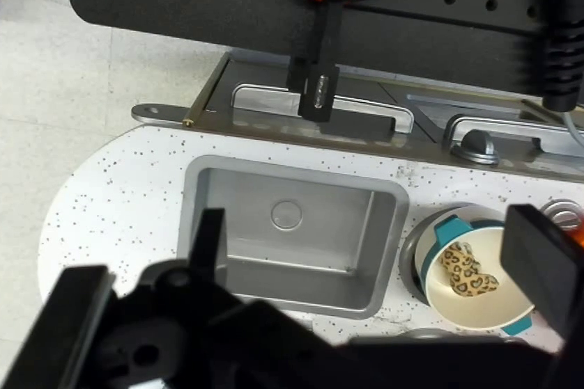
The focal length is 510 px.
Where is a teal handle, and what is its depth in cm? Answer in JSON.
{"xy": [520, 326], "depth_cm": 61.2}
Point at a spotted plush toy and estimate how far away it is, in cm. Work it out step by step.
Location: (471, 282)
Opposite edges: (451, 285), (478, 263)
Size in the image = sqrt((478 - 451)^2 + (285 - 263)^2) = 35 px
Real size ≈ 3.9 cm
Distance from the camera = focal length * real size / size in the image = 510 * 3.9 / 35 = 56.8 cm
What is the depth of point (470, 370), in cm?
8.8
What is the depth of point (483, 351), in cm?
9.3
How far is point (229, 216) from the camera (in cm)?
66.7
